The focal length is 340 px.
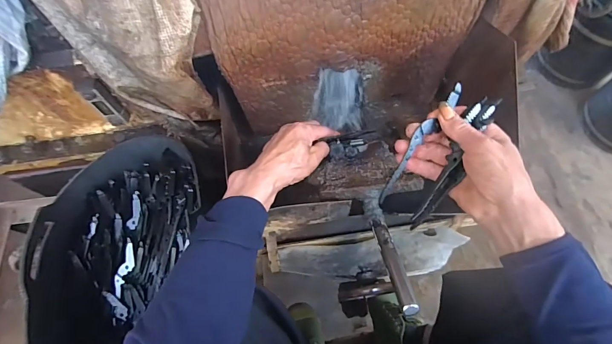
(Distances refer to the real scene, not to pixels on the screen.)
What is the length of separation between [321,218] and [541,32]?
0.52m

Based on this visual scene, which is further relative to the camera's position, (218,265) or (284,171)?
(284,171)

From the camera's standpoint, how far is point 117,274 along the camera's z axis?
580 mm

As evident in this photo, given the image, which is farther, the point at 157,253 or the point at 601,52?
the point at 601,52

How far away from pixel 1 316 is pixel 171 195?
0.47 meters

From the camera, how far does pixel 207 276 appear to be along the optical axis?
0.31m

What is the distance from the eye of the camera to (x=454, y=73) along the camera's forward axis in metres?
0.62

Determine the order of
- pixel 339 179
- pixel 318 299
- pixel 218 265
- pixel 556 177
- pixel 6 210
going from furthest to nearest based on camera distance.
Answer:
pixel 556 177 → pixel 318 299 → pixel 6 210 → pixel 339 179 → pixel 218 265

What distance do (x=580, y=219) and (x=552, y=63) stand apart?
0.75 metres

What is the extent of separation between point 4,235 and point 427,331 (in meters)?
0.89

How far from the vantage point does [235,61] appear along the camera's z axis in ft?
1.61

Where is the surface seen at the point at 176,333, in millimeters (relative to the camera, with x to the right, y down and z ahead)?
(-101, 126, 263)

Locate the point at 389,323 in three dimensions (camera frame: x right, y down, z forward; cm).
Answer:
(17.7, 32.3, 71.5)

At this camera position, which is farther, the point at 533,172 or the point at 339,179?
the point at 533,172

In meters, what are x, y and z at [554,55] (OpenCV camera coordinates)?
(1.149, -0.540, 1.557)

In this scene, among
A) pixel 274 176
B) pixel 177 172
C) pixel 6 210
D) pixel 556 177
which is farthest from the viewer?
pixel 556 177

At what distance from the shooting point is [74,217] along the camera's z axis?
599mm

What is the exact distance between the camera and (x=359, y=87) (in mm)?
621

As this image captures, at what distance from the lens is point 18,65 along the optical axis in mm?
462

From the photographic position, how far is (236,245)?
349 millimetres

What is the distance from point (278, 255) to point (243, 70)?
0.978 ft

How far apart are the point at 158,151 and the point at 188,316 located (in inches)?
17.72

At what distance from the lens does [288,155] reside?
416 millimetres
